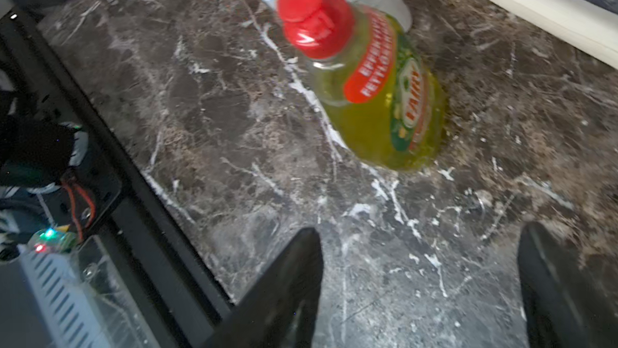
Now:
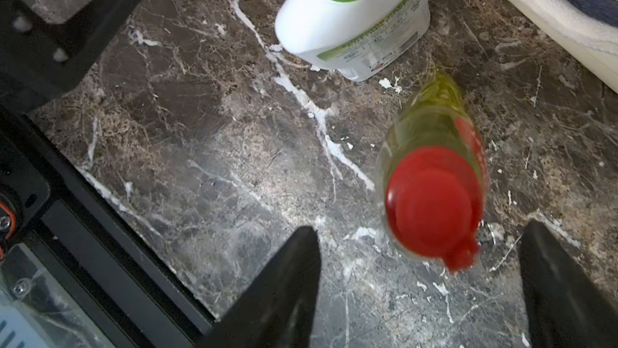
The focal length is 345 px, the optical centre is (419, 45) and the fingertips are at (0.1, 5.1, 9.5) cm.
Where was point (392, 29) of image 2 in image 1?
out of view
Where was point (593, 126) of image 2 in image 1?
[570, 88]
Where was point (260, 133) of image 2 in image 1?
[277, 129]
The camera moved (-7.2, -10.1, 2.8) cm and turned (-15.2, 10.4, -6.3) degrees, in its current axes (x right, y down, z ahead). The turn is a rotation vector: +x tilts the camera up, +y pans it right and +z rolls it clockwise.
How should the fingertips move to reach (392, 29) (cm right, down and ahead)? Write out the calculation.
Same point in image 1: out of view, so can't triangulate
Estimated depth ≈ 20.7 cm
Right of the camera = (x − centre x) × depth / focal length = (392 − 419) × 20.7 / 345 = -1.6 cm
Down from the camera = (y − centre y) × depth / focal length = (29 − 45) × 20.7 / 345 = -1.0 cm
From the fingertips = (right, down, depth) − fingertips = (-1.6, -1.0, 20.7) − (0.1, 5.1, 9.5) = (-1.7, -6.1, 11.2) cm
Between the fingers? no
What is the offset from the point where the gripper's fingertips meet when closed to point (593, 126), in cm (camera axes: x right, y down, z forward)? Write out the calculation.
Same point in image 1: (570, 88)
Lens distortion: small
Corrected for the turn = (570, 88) rotated by (15.2, -10.4, 6.3) degrees = (499, 8)
Parallax in y = 8 − 126 = -118 px
Pixels from centre = 8 − 45 = -37 px
Depth = (focal length × move down − pixels from centre × move ahead) / parallax = (345 × (-10.1) − (-37) × 2.8) / (-118) = (-3484.5 − (-103.6)) / (-118) = -3380.9 / (-118) = 28.7 cm
Right of the camera ≈ 14.5 cm
Down from the camera ≈ 6.3 cm
From the fingertips = (right, down, depth) − fingertips = (14.5, 6.3, 28.7) − (0.1, 5.1, 9.5) = (14.4, 1.2, 19.2) cm
Between the fingers? no
